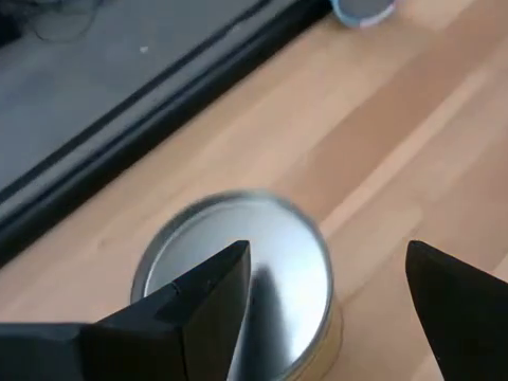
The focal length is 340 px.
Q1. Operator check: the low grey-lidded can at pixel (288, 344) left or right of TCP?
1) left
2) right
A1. 1

